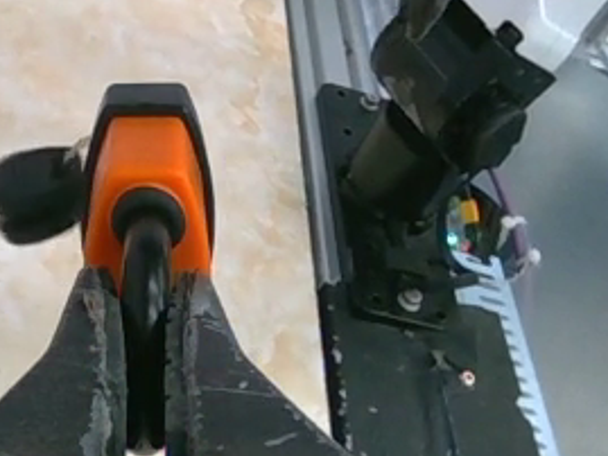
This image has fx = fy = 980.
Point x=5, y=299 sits 0.463 m from the camera.
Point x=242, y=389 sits 0.101 m from the camera.
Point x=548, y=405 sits 0.580 m from the camera.
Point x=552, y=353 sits 0.613 m from the camera.
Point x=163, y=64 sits 0.639 m from the camera.
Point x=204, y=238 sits 0.154 m from the camera.
